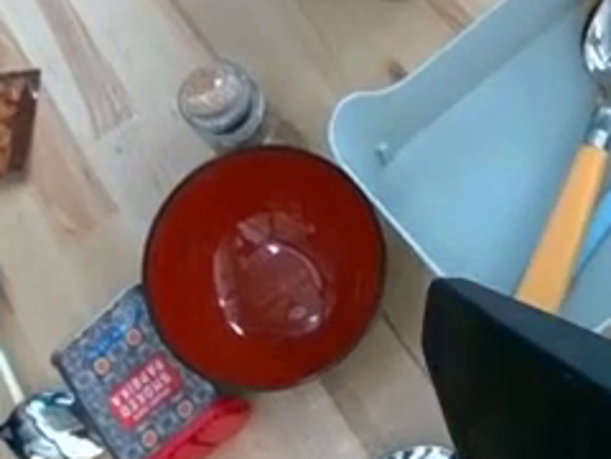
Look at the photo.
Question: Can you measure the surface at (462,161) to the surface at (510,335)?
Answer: around 354 mm

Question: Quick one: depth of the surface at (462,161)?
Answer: around 440 mm

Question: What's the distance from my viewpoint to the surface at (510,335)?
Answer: around 94 mm

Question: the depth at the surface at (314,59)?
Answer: around 477 mm

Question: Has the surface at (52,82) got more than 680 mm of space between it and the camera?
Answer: no

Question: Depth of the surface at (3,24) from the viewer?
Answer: around 537 mm

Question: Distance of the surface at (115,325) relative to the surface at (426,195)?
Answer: around 170 mm

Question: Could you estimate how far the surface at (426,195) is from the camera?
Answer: around 440 mm

